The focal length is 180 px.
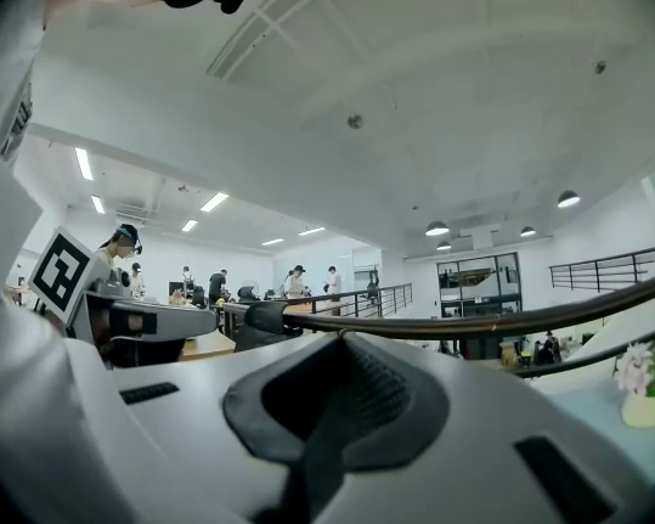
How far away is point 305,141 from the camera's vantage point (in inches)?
94.43

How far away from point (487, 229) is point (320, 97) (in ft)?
19.440

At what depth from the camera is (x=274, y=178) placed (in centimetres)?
215.5

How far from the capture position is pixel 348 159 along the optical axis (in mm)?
2929

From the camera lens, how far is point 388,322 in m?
0.735

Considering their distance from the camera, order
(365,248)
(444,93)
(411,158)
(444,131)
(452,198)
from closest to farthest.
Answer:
(444,93) < (444,131) < (411,158) < (452,198) < (365,248)

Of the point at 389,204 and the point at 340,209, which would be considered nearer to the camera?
the point at 340,209

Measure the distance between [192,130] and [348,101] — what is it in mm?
1898

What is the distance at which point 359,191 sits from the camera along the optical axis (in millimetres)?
3443

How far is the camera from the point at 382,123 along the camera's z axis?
2.145 meters

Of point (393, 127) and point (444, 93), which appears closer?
point (444, 93)

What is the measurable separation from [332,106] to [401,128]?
1.087 metres

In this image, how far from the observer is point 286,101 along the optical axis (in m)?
1.890

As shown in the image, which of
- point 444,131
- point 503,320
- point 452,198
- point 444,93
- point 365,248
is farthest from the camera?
point 365,248

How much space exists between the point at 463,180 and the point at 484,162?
2.055 ft

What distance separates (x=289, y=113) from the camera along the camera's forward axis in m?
2.081

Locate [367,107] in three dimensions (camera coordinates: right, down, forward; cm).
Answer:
(51.2, -207.0, 192.3)

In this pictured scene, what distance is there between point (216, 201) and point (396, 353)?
3977mm

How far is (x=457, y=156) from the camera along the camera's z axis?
2.497 meters

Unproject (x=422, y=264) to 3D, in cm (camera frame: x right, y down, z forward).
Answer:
(371.6, 14.5, 665.4)

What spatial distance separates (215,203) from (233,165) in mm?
1907

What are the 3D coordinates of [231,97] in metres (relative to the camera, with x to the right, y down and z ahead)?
(-1.172, -1.867, 1.526)

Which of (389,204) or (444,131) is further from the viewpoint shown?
(389,204)
